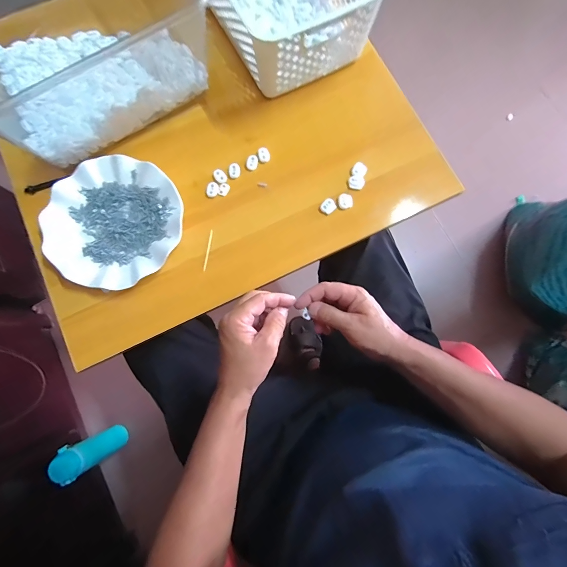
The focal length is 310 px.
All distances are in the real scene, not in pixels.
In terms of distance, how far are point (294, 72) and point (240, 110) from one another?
0.10m

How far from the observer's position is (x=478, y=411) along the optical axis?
354 mm

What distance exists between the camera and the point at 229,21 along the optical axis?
0.45 m

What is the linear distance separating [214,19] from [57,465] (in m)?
0.88

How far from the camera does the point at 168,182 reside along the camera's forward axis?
433mm

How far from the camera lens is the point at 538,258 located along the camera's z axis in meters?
0.77

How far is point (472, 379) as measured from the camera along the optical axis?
358 millimetres

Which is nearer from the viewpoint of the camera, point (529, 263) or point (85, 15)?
point (85, 15)

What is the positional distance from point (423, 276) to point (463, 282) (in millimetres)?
110

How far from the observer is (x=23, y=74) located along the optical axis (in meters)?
0.45

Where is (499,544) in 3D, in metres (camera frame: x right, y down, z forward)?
(0.144, 0.174, 0.207)

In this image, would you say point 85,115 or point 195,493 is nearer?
point 195,493

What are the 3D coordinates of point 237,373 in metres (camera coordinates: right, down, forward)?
(-0.049, 0.096, 0.330)

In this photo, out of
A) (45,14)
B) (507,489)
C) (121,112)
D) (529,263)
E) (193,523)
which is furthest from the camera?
(529,263)

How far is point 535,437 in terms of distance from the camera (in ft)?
1.09

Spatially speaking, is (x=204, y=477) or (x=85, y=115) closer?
(x=204, y=477)

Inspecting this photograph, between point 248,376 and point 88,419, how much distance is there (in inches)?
29.52

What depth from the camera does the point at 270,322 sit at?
0.35 meters

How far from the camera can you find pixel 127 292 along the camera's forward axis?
0.42 metres

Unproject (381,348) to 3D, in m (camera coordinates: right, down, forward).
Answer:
(0.116, 0.077, 0.365)

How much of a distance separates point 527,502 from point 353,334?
19.8 cm

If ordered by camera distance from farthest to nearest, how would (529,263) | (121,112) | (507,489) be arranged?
(529,263), (121,112), (507,489)

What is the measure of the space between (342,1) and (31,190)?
1.814 ft
